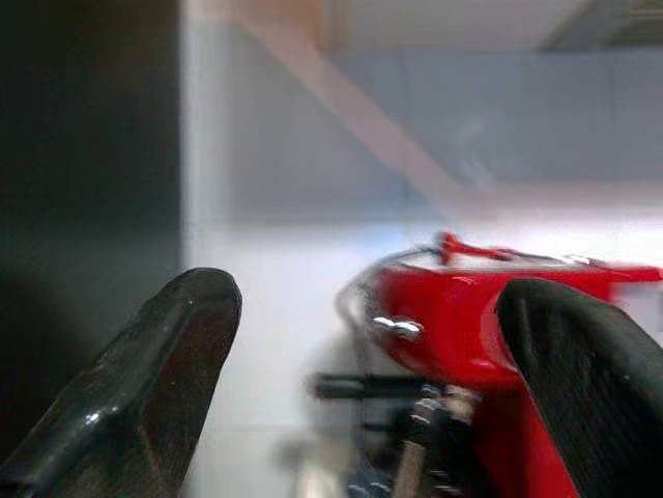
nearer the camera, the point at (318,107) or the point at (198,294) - The point at (198,294)
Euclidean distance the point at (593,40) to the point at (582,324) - 68.3 centimeters
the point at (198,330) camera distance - 7.5 centimeters
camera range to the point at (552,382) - 7.9 centimeters
